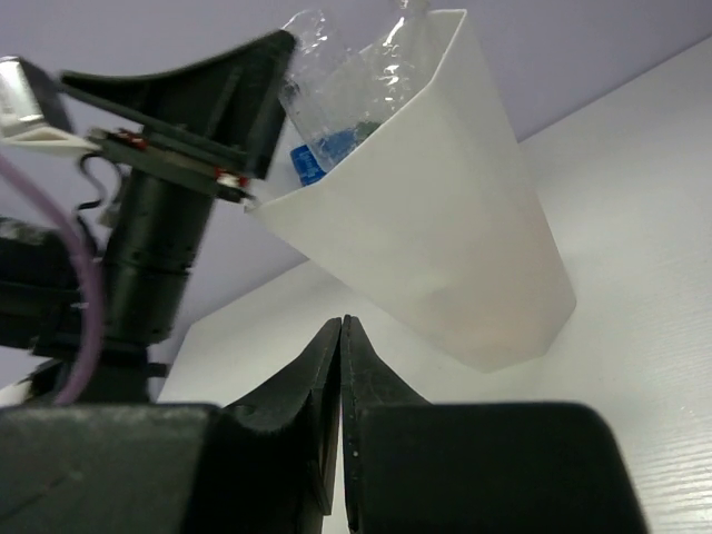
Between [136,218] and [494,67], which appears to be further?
[494,67]

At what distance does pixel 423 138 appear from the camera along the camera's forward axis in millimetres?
263

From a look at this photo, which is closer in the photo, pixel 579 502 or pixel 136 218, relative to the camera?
pixel 579 502

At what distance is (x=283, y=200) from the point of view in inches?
11.37

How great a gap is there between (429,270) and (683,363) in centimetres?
21.3

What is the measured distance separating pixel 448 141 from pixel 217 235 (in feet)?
2.260

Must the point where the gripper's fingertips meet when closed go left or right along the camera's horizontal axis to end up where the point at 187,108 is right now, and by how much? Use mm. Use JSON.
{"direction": "left", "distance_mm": 86}

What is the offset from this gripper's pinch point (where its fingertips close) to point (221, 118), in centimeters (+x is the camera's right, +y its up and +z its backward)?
(-6.7, 10.0, -8.3)

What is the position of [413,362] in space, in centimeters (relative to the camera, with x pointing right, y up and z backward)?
(6.5, -10.9, -52.3)

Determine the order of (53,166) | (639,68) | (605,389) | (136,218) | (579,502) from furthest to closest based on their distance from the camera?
(53,166)
(639,68)
(605,389)
(136,218)
(579,502)

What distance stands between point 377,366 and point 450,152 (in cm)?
20.7

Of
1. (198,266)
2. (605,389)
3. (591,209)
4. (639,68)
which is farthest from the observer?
(198,266)

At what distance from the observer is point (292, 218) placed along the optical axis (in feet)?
1.000

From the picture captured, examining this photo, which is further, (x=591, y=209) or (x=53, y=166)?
(x=53, y=166)

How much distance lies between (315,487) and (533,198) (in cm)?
33.7

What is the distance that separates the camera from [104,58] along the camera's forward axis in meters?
0.645

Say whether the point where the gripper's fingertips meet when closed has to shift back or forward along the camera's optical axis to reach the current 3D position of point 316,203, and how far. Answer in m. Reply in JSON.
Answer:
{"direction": "forward", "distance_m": 0.132}

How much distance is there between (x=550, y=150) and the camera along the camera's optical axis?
0.607m

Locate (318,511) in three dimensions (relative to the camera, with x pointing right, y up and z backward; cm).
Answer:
(-0.6, -3.8, -6.9)

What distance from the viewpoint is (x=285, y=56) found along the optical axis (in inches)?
9.43

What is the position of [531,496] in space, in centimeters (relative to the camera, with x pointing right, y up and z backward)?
(1.2, -1.5, -2.9)

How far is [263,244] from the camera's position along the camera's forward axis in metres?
0.877

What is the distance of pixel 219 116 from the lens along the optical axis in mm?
231

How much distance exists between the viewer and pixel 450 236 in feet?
1.015

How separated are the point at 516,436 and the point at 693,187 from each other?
1.694ft

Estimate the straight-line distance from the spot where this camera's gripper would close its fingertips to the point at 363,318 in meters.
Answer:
0.492

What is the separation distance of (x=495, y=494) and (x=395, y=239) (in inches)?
10.97
